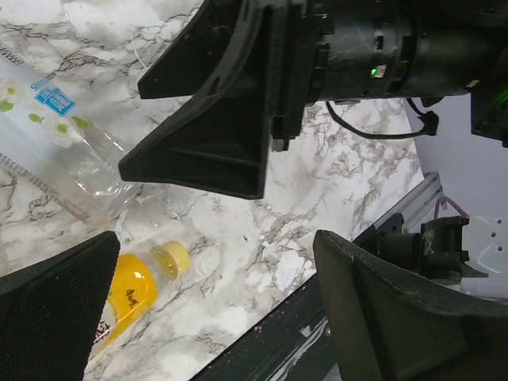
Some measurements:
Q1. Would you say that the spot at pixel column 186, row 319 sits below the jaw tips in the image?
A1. yes

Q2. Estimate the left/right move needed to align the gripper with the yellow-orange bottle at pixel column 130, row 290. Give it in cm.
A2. left: 6.5 cm

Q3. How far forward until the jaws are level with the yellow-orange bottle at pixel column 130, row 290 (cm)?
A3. about 2.4 cm

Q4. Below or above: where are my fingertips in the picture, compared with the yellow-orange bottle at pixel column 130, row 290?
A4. above

